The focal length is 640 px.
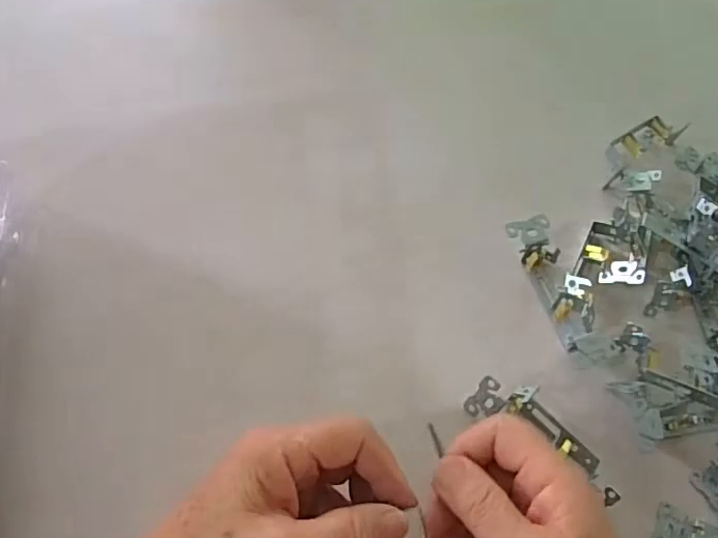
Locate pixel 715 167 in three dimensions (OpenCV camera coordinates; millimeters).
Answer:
(293, -99, 468)

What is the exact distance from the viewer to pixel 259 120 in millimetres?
494

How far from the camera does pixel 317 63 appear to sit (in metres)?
0.536

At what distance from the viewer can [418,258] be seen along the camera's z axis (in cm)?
42.6

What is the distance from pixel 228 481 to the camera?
0.888 ft

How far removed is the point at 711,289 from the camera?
423 mm

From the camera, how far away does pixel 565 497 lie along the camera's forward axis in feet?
0.897

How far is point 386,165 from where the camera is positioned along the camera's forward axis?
1.543 feet

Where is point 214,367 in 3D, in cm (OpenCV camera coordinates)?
(-8.9, 6.0, 38.4)

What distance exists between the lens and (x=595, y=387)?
0.386m

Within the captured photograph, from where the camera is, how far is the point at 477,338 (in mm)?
400
